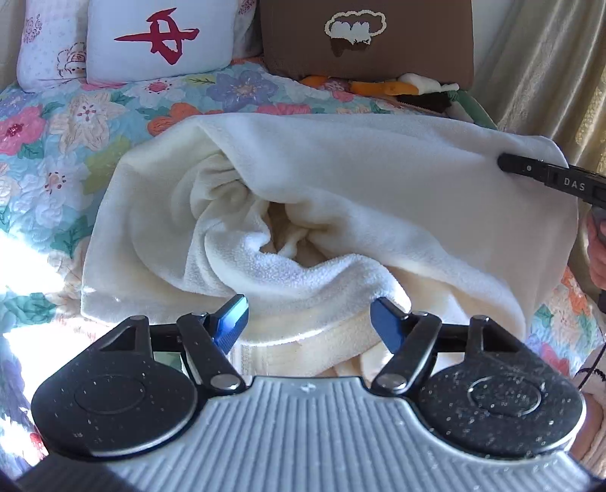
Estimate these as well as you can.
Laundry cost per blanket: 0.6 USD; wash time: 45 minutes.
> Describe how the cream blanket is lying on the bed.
Crumpled and partly folded over
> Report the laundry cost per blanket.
The laundry cost is 0.6 USD per blanket.
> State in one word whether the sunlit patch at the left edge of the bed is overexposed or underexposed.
Overexposed
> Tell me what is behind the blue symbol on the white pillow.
The symbol on the white pillow is red, not blue, and it sits on plain white fabric.
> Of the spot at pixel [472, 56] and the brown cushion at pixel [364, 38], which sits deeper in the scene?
The spot at pixel [472, 56].
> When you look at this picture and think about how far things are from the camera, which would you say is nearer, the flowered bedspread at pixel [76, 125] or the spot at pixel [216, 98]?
The flowered bedspread at pixel [76, 125].
